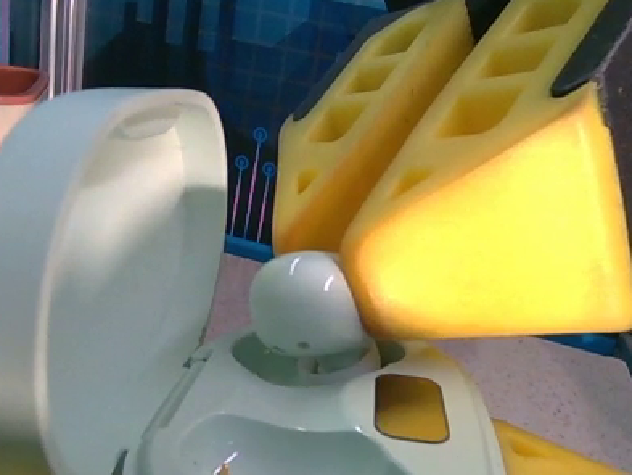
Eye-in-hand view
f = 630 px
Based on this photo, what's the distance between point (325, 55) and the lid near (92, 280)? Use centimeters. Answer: 67.4 cm
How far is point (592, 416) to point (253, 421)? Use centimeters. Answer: 53.6 cm
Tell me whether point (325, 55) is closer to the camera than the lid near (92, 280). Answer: no
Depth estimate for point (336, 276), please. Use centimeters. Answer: 8.1 cm
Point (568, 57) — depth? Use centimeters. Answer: 8.2 cm
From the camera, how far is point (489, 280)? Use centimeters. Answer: 8.0 cm
